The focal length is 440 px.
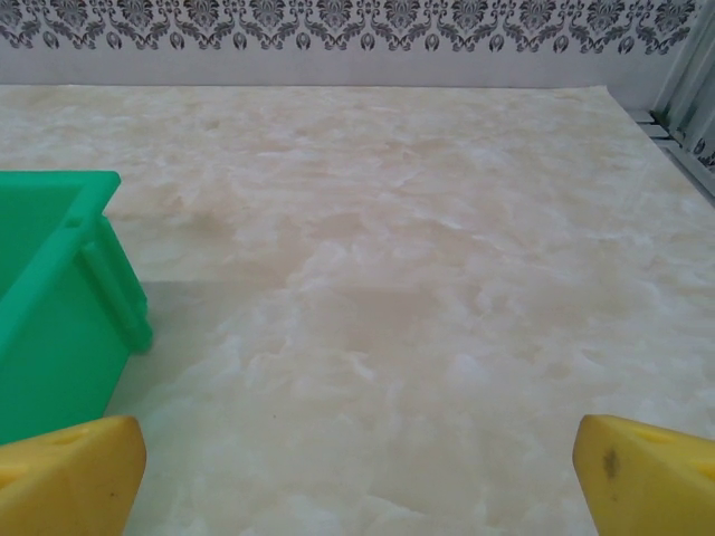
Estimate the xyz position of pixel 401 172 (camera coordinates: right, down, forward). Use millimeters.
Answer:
(32, -74, 324)

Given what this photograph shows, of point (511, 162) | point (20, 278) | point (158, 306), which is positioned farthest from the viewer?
point (511, 162)

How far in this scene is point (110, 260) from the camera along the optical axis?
0.578ft

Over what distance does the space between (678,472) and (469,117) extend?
1.198 ft

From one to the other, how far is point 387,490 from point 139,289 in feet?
0.448

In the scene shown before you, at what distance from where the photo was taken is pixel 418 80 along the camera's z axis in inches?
16.98

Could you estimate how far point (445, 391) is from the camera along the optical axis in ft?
0.648

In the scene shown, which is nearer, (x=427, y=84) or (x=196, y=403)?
(x=196, y=403)

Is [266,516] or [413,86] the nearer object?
[266,516]

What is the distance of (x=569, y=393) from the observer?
0.645 ft

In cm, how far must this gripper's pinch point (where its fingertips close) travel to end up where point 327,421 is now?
9.9

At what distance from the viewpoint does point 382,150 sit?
1.140ft

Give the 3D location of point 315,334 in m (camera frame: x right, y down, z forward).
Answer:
(-0.021, 0.031, 0.220)

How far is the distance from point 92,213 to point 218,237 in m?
0.109

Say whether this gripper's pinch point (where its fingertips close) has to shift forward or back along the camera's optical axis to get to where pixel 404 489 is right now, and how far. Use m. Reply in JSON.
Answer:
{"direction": "forward", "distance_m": 0.074}

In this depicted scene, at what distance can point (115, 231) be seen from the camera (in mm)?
277

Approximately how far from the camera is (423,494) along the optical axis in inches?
6.56

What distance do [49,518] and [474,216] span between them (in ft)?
0.866

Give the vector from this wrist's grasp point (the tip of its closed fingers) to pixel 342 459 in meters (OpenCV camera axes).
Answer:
(-0.007, 0.040, 0.083)

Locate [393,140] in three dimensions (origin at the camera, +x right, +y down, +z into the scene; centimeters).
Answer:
(2.9, -10.8, 35.8)

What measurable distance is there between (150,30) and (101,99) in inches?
3.13

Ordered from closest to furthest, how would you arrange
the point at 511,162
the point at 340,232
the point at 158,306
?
the point at 158,306 → the point at 340,232 → the point at 511,162

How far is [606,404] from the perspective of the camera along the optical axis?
193 millimetres

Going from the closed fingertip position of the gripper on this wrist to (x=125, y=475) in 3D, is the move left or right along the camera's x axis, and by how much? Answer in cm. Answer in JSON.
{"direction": "left", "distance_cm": 4.7}

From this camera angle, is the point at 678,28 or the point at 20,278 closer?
the point at 20,278

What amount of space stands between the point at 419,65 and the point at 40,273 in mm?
380

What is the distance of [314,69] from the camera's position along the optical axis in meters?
0.426
